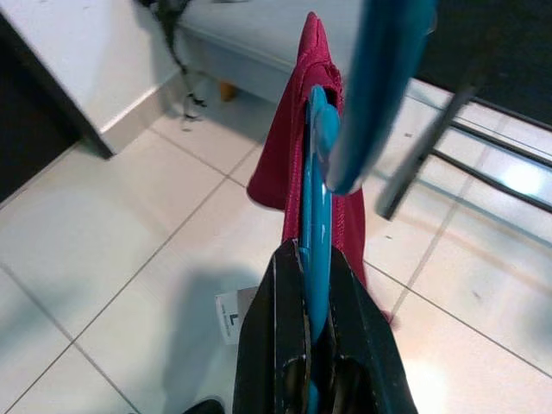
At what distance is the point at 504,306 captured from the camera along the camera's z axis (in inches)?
30.02

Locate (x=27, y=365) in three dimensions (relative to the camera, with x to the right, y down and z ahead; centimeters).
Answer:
(-55.7, 36.9, 79.3)

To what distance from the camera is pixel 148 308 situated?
0.832 m

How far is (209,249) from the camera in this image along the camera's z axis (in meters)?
0.901

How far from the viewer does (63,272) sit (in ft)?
2.861

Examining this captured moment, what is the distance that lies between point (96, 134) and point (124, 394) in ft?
2.266

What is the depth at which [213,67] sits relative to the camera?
0.894 m

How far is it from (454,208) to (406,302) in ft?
0.921

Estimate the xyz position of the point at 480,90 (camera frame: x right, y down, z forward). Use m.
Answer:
(0.634, -0.341, 1.080)

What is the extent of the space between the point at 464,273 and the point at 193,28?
841 mm

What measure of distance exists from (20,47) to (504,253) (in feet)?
3.857

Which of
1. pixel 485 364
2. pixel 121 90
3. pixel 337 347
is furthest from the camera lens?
pixel 121 90

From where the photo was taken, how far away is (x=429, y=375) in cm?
71.1

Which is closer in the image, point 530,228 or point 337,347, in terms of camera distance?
point 337,347

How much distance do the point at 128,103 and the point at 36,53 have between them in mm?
282

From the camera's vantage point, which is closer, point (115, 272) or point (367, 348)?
point (367, 348)

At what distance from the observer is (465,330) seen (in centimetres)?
74.5

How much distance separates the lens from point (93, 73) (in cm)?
91.5

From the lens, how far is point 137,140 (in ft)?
3.662

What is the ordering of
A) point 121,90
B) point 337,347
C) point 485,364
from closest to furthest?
point 337,347 → point 485,364 → point 121,90

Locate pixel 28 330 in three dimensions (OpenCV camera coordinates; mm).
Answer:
(-573, 301, 817)

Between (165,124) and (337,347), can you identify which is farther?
(165,124)

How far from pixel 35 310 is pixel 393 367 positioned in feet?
3.253
